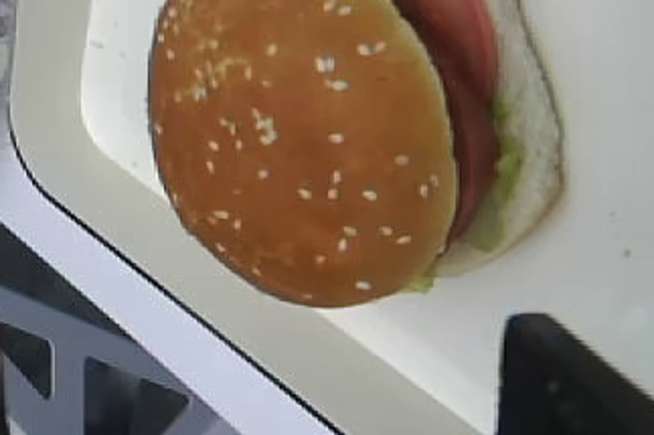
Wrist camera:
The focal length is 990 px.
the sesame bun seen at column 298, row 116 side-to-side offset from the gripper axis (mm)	right 10
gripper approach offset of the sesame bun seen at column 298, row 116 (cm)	8.8
